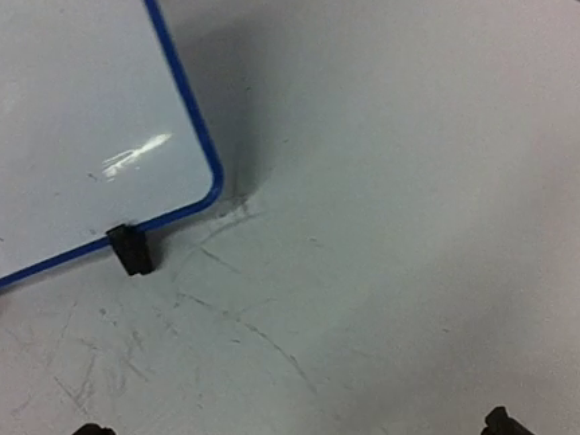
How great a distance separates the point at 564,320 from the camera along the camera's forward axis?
0.220m

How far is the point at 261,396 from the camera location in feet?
0.763

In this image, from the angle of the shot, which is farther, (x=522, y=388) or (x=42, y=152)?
(x=42, y=152)

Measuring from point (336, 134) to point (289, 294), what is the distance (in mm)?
117

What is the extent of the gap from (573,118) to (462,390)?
0.208 meters

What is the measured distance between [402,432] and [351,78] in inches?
9.74

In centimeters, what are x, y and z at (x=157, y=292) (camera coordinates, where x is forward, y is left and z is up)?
(27.5, 8.2, -4.6)

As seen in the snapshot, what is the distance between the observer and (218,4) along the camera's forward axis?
1.397 ft

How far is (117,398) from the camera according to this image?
0.803ft

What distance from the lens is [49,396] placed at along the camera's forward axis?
0.251 metres

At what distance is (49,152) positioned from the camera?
23.7 cm

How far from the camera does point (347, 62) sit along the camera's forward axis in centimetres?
34.6

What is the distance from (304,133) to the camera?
0.317 metres

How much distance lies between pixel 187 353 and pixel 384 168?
16.6 centimetres

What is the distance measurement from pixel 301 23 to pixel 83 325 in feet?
0.985

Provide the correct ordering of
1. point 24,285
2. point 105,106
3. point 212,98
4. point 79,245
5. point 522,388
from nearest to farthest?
point 522,388 < point 105,106 < point 79,245 < point 24,285 < point 212,98

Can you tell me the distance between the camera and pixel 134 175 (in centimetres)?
24.8

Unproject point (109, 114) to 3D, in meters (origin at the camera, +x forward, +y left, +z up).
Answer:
(0.234, 0.098, 0.056)

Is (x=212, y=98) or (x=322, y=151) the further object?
(x=212, y=98)

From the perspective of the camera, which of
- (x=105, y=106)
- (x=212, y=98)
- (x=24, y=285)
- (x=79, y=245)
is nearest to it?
(x=105, y=106)

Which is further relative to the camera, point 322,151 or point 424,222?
point 322,151

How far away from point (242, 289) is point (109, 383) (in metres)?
0.100

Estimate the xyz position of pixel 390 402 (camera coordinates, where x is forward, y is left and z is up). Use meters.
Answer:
(0.219, -0.051, -0.094)
